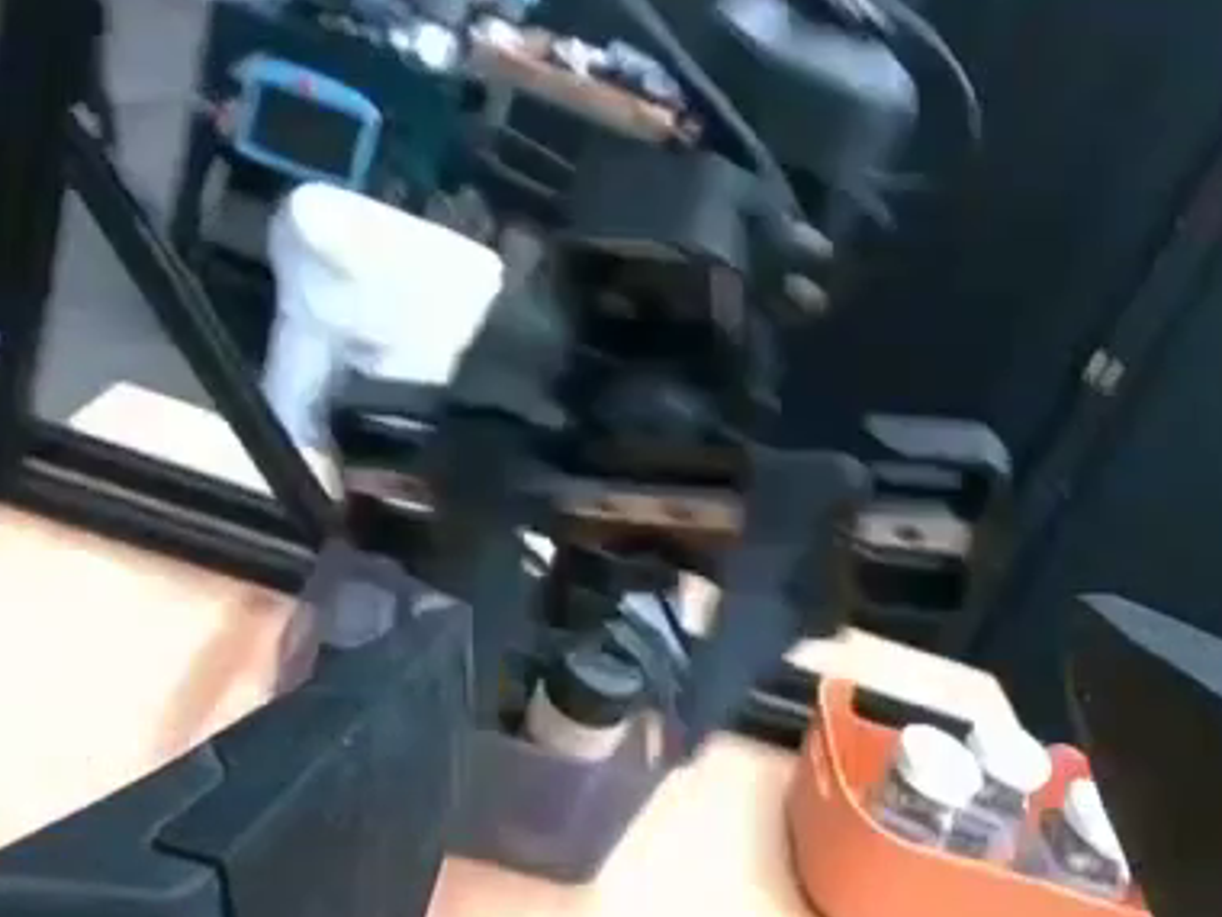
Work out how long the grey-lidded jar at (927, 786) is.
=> 6.0 cm.
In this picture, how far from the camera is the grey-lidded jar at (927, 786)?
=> 54.0 cm.
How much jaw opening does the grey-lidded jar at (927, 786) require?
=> 4.3 cm.
